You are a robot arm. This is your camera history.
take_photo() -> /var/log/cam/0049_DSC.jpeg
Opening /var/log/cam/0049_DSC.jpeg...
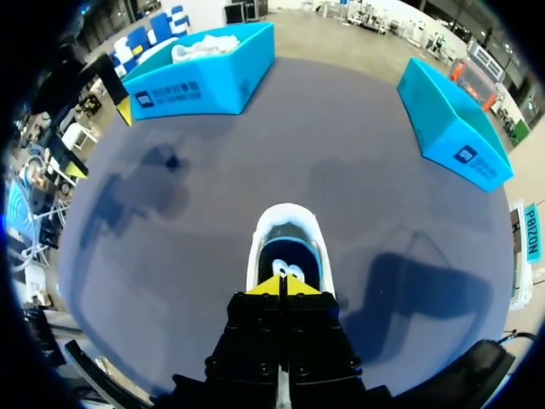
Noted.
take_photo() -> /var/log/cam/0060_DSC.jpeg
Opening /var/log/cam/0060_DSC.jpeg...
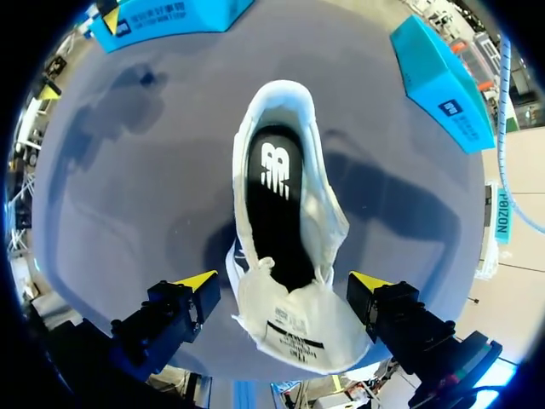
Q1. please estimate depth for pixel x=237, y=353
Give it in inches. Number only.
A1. 8

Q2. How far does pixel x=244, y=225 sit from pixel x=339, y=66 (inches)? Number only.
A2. 13

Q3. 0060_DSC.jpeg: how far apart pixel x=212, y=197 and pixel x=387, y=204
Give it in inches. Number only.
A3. 10

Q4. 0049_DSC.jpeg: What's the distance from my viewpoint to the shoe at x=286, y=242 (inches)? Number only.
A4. 6

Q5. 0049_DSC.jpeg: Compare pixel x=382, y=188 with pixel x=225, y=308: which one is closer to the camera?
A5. pixel x=225, y=308

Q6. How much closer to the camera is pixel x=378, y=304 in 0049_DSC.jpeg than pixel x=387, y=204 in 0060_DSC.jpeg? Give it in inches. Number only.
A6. 2

